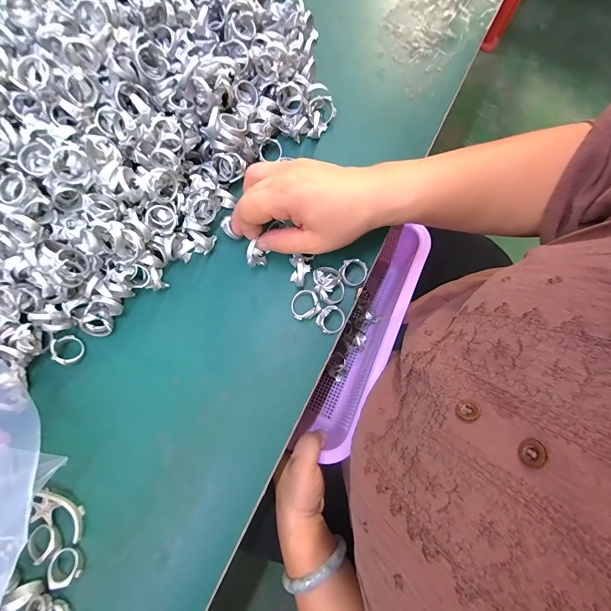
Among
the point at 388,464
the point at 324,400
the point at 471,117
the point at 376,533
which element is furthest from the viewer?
the point at 471,117

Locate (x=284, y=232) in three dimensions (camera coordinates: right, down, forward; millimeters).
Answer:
(-17, -59, 265)

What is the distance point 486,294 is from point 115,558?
0.340 m

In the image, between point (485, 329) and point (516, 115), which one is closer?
point (485, 329)

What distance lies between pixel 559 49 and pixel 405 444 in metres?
1.660

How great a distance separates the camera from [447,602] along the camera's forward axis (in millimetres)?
147

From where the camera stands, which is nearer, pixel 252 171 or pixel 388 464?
pixel 388 464

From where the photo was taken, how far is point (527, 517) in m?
0.148

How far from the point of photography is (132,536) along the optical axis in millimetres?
253

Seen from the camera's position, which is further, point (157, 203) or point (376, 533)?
point (157, 203)

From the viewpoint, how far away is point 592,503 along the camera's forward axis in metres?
0.135

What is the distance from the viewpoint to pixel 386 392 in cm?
27.5

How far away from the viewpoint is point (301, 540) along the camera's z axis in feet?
0.990

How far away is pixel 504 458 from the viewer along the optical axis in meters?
0.166

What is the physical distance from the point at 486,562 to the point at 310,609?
212 millimetres

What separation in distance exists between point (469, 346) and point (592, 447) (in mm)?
76

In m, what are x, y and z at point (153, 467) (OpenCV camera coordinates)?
(-0.124, 0.132, 0.266)

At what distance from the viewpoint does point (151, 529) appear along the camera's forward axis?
0.253m

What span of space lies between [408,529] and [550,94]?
1.583 m

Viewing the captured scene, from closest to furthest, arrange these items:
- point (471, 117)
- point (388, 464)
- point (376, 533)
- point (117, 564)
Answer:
point (376, 533) → point (388, 464) → point (117, 564) → point (471, 117)

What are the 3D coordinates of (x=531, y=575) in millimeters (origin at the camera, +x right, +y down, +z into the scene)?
(94, 113, 137)

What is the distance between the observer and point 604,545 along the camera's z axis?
0.421ft

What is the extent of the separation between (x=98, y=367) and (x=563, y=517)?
1.067 feet
